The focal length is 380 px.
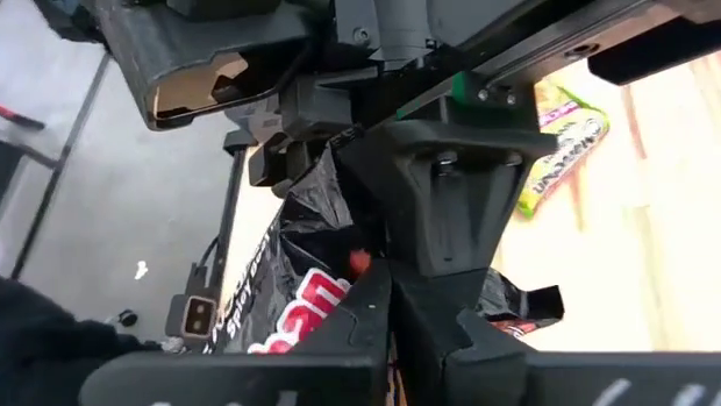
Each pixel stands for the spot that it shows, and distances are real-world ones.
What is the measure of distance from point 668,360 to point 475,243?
0.270ft

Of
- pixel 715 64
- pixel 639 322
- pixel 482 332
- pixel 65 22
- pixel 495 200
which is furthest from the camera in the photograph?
pixel 65 22

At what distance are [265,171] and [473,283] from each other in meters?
0.106

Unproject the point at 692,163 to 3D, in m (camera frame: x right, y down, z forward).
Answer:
(0.327, -0.039, 0.372)

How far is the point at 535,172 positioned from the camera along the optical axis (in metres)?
0.382

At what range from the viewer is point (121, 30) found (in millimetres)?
86

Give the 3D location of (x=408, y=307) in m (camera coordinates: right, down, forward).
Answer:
(0.010, 0.022, 0.078)

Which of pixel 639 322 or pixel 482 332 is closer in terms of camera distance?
pixel 482 332

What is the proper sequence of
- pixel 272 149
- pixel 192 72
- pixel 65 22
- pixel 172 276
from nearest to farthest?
pixel 192 72, pixel 272 149, pixel 65 22, pixel 172 276

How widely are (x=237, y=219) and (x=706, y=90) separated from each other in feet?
1.823

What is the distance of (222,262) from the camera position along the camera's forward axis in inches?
19.16

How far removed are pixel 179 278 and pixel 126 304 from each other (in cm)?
27.1

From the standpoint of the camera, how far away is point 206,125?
184.9cm

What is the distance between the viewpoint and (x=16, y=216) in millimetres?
1990

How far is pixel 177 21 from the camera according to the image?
0.084m

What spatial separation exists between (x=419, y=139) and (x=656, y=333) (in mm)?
360

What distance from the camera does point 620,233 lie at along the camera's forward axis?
1.199ft

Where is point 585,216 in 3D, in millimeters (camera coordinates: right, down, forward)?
(227, 14, 380)

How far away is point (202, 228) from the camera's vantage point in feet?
5.223

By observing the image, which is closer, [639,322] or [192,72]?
[192,72]

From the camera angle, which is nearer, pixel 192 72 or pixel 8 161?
pixel 192 72

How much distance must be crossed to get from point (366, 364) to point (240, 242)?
0.484m

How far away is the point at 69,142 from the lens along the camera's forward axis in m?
2.129
